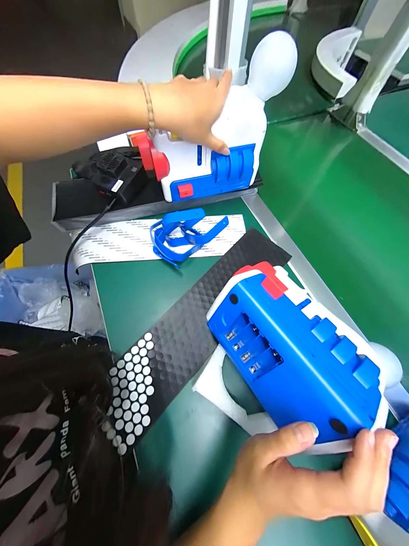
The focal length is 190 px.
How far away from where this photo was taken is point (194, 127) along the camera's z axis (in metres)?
0.24

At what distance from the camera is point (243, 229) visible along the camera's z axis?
0.41 meters

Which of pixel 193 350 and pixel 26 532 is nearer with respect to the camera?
pixel 26 532

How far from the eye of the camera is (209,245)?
388 mm

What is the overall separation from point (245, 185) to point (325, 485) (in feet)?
1.34

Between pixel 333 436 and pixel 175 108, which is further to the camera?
pixel 175 108

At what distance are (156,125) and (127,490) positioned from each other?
0.42 m

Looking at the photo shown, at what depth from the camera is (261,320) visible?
20.3cm

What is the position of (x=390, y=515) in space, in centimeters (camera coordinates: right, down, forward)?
(17.2, 22.4, 17.9)

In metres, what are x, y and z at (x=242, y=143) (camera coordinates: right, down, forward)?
(0.062, -0.211, 0.315)

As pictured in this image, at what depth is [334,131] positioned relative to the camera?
2.064ft

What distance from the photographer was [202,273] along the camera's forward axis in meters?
0.36

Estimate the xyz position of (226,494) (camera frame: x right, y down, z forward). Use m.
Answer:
(0.021, 0.210, 0.183)

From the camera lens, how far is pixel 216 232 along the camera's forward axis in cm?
36.0

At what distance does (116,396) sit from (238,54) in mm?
607

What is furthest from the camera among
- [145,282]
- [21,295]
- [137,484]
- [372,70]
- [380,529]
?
[21,295]

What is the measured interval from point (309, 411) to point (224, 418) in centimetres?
15.1

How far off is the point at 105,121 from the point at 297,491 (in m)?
0.38

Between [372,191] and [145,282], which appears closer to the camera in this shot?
[145,282]

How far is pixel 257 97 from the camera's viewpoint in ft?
0.92

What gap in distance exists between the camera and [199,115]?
0.23m

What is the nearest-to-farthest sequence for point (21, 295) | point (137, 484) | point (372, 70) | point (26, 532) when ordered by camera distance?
point (26, 532)
point (137, 484)
point (372, 70)
point (21, 295)

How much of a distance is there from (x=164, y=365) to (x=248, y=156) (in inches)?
14.48
